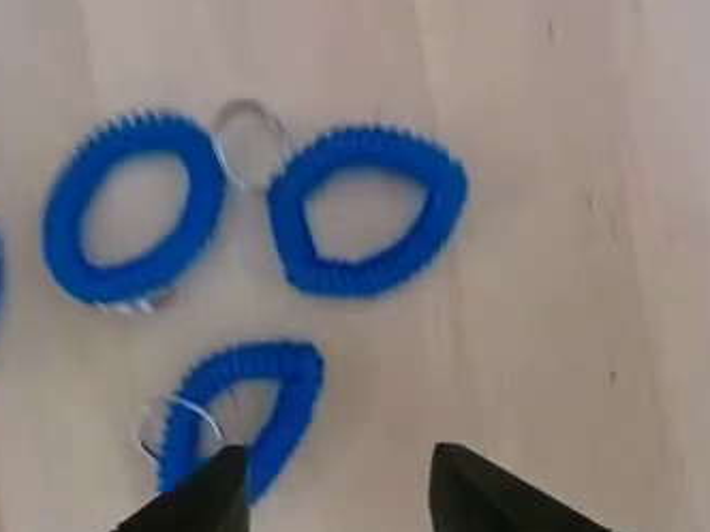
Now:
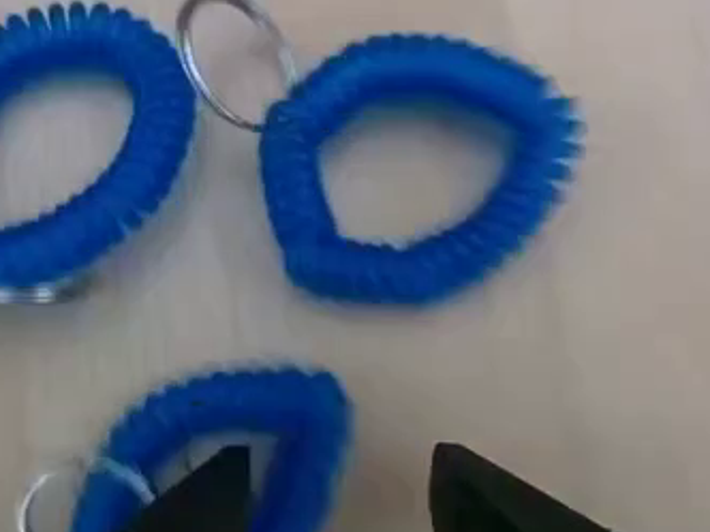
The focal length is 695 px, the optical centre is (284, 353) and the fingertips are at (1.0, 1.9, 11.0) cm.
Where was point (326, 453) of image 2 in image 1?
[310, 393]
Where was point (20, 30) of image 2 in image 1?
[116, 134]
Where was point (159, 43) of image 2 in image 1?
[203, 136]
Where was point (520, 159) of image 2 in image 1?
[430, 205]
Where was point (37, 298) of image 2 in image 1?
[142, 309]
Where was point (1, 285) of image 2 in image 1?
[120, 302]
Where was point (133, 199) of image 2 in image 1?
[192, 243]
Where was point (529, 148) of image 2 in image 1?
[436, 198]
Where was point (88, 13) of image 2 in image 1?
[158, 121]
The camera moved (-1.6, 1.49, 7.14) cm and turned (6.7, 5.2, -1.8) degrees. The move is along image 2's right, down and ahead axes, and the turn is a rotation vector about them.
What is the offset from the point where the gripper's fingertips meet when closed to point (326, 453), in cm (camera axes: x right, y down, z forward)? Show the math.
Same point in image 1: (310, 393)
Lens distortion: small
With the camera's turn undone = (310, 393) rotated by (-6.7, -5.2, 1.8) degrees = (244, 475)
Disparity in x = 244 - 326 = -82 px
Pixels from centre = 244 - 284 = -40 px
Depth = (focal length * move right - pixels from centre * move ahead) / disparity = (695 * (-1.6) - (-40) * 7.14) / (-82) = (-1112 - (-285.6)) / (-82) = -826.4 / (-82) = 10.1 cm
Right of the camera = (x - centre x) * depth / focal length = (326 - 284) * 10.1 / 695 = 0.6 cm
Down from the camera = (y - centre y) * depth / focal length = (453 - 353) * 10.1 / 695 = 1.5 cm
From the fingertips = (right, down, depth) - fingertips = (0.6, 1.5, 10.1) - (1.0, 1.9, 11.0) = (-0.4, -0.4, -0.9) cm
Between the fingers? yes
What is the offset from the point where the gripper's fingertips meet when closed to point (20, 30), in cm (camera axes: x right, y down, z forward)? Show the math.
Same point in image 1: (116, 134)
Lens distortion: small
With the camera's turn undone = (116, 134) rotated by (-6.7, -5.2, 1.8) degrees = (59, 210)
Disparity in y = 210 - 30 = 180 px
Pixels from centre = 210 - 353 = -143 px
Depth = (focal length * move down - pixels from centre * move ahead) / disparity = (695 * 1.49 - (-143) * 7.14) / 180 = (1035.55 - (-1021.02)) / 180 = 2056.57 / 180 = 11.4 cm
Right of the camera = (x - centre x) * depth / focal length = (20 - 284) * 11.4 / 695 = -4.3 cm
Down from the camera = (y - centre y) * depth / focal length = (30 - 353) * 11.4 / 695 = -5.3 cm
From the fingertips = (right, down, depth) - fingertips = (-4.3, -5.3, 11.4) - (1.0, 1.9, 11.0) = (-5.3, -7.2, 0.4) cm
Between the fingers? no
